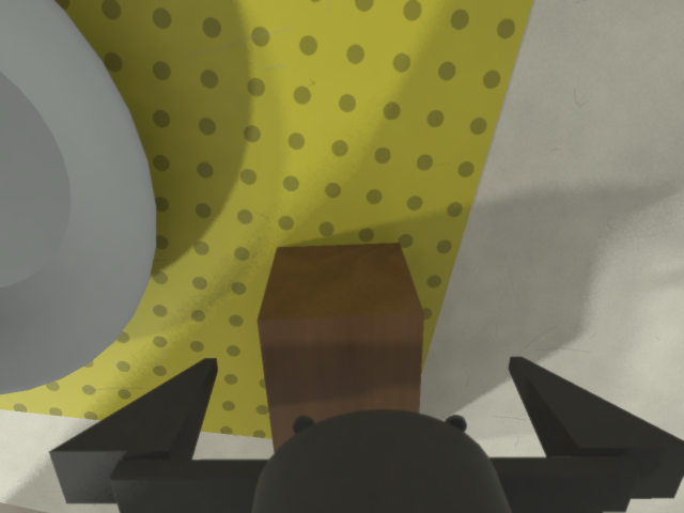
**Question:** Find the distance between the surface at column 468, row 213 and the camera. Answer in cm. Digits only.
**Answer:** 17.2

**Question:** distance from camera to the surface at column 606, row 271 (cm)? Digits only.
**Answer:** 18.4

**Question:** I'd like the distance from the camera to the block at column 339, row 333. Answer in cm. Digits only.
**Answer:** 13.2

**Question:** From the camera, how far is the surface at column 259, row 157 (cm)? Digits only.
**Answer:** 16.2

**Question:** What's the depth to the surface at column 184, row 166 (cm)? Digits only.
**Answer:** 16.3

